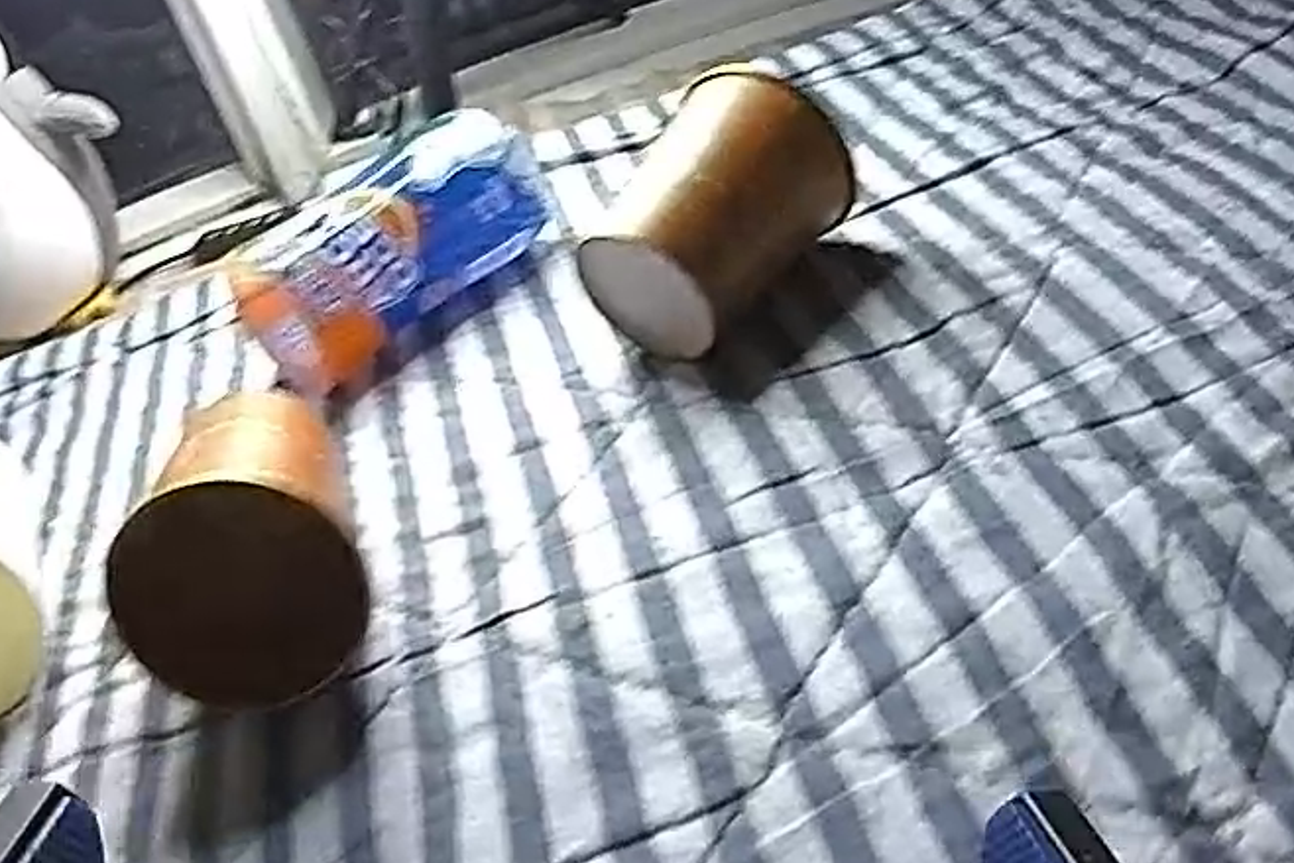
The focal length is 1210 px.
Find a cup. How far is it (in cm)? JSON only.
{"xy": [742, 187], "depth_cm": 38.2}
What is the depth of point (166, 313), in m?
0.595
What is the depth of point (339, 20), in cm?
69.1
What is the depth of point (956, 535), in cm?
29.8
